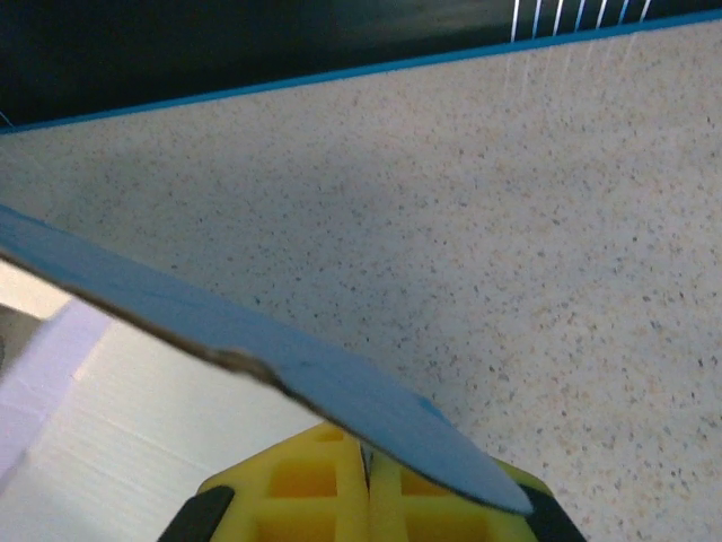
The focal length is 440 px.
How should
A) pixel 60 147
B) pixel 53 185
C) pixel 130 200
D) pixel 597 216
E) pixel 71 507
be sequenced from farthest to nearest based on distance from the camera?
pixel 60 147 → pixel 53 185 → pixel 130 200 → pixel 597 216 → pixel 71 507

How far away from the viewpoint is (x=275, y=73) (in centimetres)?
41.2

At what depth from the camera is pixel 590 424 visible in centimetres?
20.7

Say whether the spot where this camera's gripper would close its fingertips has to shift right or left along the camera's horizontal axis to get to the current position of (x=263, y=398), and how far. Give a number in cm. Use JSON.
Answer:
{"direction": "left", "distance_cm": 5.5}

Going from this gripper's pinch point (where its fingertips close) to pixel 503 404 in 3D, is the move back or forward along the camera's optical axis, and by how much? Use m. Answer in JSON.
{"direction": "forward", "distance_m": 0.124}

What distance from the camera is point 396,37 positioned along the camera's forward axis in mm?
388

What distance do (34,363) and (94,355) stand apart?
34 mm

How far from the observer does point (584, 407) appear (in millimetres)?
211

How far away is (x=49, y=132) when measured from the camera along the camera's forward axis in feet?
1.355

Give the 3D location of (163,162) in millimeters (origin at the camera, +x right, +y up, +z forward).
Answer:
(-165, 94, 362)

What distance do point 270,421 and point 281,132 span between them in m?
0.232

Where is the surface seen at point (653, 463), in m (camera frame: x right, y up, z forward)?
(0.129, -0.083, 0.194)

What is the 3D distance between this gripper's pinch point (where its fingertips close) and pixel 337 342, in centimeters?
15.7

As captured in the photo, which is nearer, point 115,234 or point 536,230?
point 536,230

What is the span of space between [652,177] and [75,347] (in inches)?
14.81

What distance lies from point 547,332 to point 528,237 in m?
0.063

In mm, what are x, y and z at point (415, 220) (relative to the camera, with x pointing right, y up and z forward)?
(34, 36, 288)

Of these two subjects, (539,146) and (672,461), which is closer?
(672,461)

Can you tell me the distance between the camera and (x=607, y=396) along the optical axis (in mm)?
212

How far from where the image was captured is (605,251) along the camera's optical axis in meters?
0.255

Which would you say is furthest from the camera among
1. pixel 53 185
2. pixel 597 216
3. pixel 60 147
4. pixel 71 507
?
pixel 60 147

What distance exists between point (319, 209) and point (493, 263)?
12.2 centimetres

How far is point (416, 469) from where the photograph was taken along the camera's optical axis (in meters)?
0.070

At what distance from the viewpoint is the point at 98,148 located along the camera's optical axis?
38.7 centimetres

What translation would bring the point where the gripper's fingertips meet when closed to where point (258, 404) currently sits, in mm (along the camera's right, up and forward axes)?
(-57, -35, 144)

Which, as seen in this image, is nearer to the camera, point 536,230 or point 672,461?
point 672,461

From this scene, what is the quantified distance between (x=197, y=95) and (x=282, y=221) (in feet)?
0.671
